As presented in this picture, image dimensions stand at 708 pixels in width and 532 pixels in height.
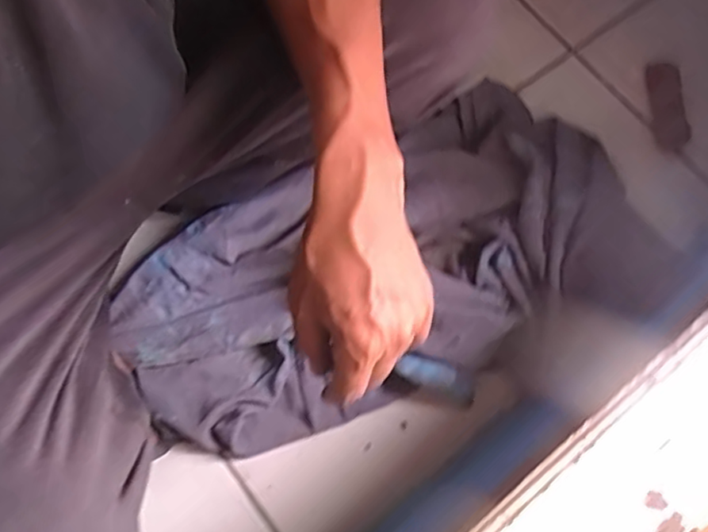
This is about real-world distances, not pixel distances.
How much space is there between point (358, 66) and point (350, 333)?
0.497ft

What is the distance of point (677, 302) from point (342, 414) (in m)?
0.356

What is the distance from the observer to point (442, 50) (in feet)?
1.356

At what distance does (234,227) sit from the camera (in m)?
0.664

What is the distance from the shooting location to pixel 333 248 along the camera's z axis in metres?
0.347

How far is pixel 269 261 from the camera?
0.659 m

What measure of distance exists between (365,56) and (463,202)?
0.304 m

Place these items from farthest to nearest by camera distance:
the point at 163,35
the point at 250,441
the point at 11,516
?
the point at 250,441 → the point at 163,35 → the point at 11,516

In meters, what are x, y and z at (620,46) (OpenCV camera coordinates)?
(0.326, -0.268, 0.769)

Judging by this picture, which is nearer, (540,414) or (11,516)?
(11,516)

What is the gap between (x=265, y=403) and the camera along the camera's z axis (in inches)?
24.18

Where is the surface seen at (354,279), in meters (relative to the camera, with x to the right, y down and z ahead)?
(0.000, 0.008, 0.347)

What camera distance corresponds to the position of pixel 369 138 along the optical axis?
1.153 ft

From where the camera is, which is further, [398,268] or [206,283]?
[206,283]

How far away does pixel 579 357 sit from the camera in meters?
0.612

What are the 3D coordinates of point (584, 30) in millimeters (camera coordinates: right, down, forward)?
(329, -335, 897)

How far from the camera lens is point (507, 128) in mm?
666

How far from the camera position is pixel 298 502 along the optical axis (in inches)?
24.52

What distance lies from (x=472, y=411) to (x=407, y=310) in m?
0.326

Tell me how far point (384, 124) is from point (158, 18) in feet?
0.433

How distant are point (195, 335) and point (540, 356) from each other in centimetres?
34.9

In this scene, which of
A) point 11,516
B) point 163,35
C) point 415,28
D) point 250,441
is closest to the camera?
point 11,516

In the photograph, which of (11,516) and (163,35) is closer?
(11,516)
